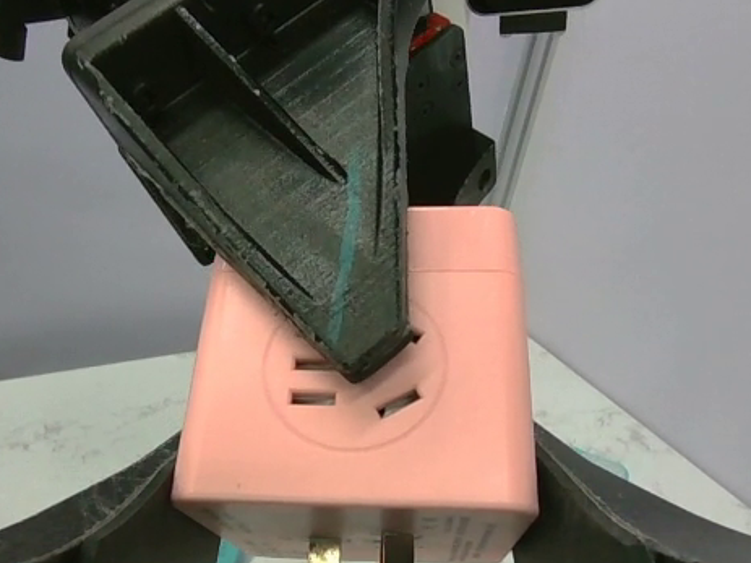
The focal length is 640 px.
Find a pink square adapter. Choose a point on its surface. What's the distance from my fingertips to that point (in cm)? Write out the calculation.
Where the fingertips would meet: pixel (363, 431), depth ≈ 14.9 cm
Pink square adapter: pixel (304, 461), depth ≈ 10.2 cm
Ahead = object depth − fingertip depth = 10.2 − 14.9 = -4.7 cm
Right of the fingertips ≈ -0.9 cm
Down from the fingertips ≈ -0.2 cm
Total distance = √(ahead² + right² + down²) = √((-4.7)² + (-0.9)² + (-0.2)²) = 4.8 cm
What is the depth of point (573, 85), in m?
0.798
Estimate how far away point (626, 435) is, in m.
0.760
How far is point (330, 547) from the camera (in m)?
0.120
